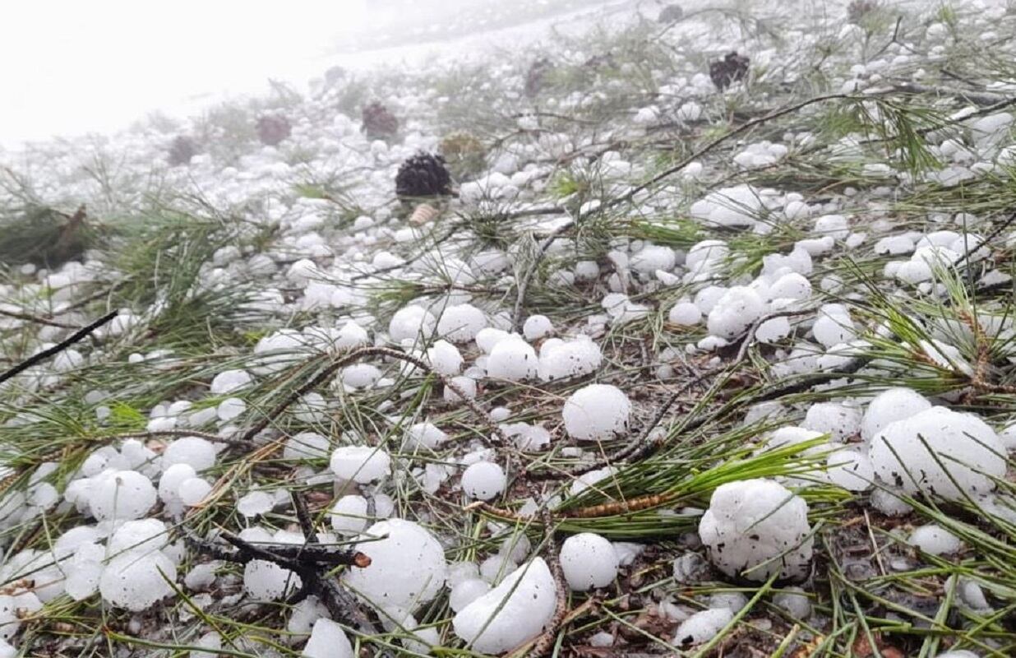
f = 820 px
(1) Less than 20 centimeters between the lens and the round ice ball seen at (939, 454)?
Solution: no
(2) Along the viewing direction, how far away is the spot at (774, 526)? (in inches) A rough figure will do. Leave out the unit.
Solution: 12
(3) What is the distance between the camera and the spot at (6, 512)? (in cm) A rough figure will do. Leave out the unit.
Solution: 43
